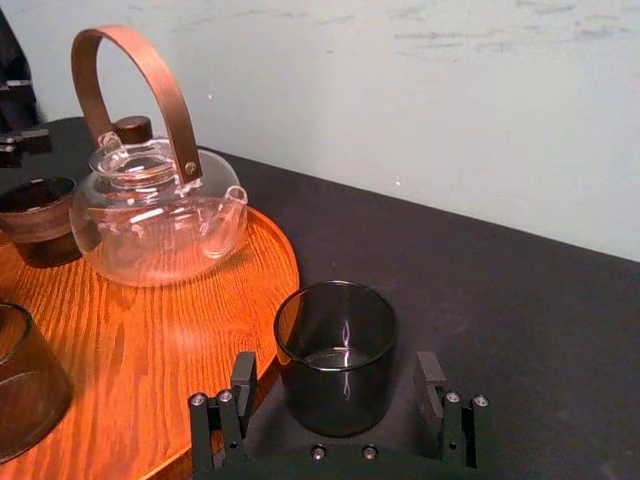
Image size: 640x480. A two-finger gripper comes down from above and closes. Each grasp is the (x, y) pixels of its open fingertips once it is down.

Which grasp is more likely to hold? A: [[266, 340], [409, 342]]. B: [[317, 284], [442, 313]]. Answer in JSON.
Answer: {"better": "A", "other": "misses"}

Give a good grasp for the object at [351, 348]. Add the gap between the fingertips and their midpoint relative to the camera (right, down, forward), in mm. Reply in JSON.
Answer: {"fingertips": [[261, 360], [413, 355]], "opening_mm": 87, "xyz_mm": [8, 64, 224]}

